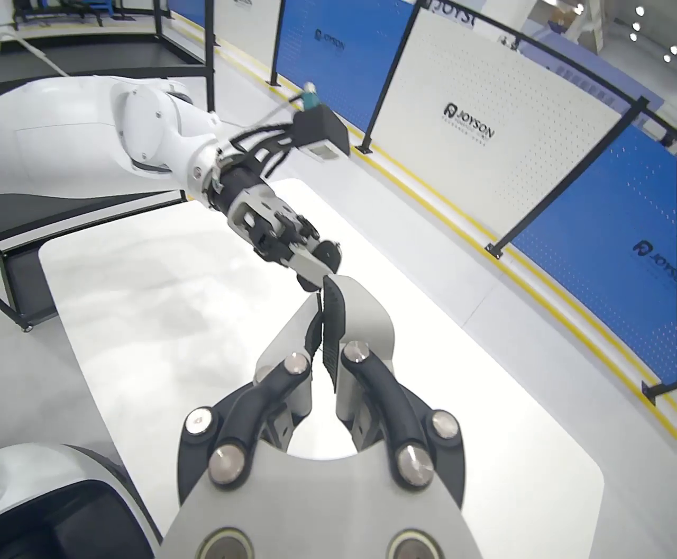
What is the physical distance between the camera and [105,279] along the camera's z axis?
1.267 feet

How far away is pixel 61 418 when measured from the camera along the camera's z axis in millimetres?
671

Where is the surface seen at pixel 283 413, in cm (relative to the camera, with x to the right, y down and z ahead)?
(-1.4, 4.2, 7.8)

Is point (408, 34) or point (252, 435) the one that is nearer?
point (252, 435)

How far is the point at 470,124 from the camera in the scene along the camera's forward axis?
1.268m

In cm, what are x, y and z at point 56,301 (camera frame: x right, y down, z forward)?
(-38.4, 3.5, 34.7)

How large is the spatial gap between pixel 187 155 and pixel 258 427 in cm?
26.8

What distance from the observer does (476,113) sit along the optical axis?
48.51 inches

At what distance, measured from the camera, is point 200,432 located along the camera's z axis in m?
0.066

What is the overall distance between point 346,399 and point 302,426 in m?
0.318

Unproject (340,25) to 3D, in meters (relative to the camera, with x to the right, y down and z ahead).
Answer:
(0.056, -1.422, 1.392)

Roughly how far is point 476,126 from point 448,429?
1.592m

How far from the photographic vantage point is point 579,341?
65.72 inches

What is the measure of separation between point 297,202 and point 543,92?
1273mm

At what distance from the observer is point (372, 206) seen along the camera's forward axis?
1.800 meters

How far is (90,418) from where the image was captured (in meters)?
0.695

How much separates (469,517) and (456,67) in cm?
163.8

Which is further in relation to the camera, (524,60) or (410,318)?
(524,60)

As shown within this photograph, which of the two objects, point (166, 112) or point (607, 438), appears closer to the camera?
point (166, 112)

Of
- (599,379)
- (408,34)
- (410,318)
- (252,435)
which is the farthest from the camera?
(599,379)

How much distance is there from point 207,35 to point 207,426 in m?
0.835

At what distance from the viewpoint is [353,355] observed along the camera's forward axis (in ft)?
0.279

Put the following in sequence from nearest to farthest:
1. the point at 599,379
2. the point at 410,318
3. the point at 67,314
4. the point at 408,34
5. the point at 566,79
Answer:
the point at 67,314
the point at 410,318
the point at 566,79
the point at 408,34
the point at 599,379
